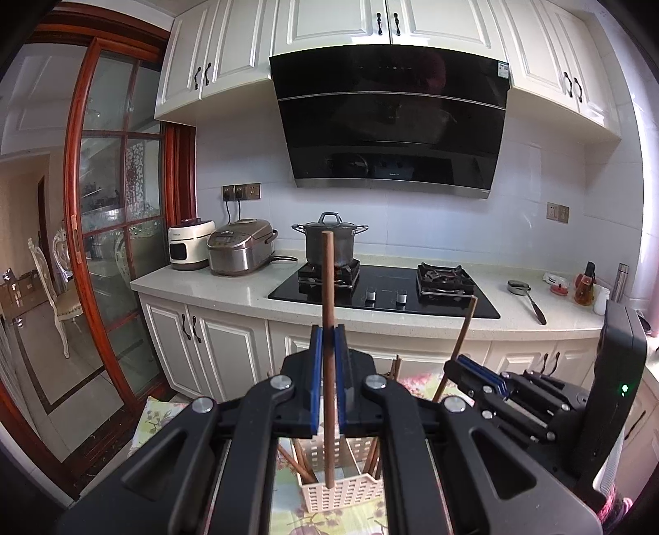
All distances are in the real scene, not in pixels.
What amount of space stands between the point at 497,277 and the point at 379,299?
2.231ft

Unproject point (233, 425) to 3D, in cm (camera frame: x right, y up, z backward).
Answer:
(-2.9, -4.8, -6.4)

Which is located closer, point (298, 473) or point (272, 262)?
point (298, 473)

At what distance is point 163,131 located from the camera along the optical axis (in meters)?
1.141

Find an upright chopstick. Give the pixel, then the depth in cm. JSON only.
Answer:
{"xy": [328, 313], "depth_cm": 12.4}

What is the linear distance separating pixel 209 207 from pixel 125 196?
54.5cm

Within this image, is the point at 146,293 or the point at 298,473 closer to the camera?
the point at 298,473

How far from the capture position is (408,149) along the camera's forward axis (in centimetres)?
90.9

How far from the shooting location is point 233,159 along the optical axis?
1.287 metres

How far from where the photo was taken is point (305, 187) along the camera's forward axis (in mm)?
1242

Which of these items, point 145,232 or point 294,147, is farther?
point 145,232

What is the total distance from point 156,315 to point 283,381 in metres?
1.238

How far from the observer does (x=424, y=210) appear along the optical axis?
3.737 feet

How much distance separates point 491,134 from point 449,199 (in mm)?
406

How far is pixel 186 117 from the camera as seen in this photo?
106.0 cm

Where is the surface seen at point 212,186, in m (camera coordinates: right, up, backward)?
(-0.701, 0.511, -1.371)

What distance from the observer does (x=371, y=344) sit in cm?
76.3

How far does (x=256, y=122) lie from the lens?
1186 millimetres
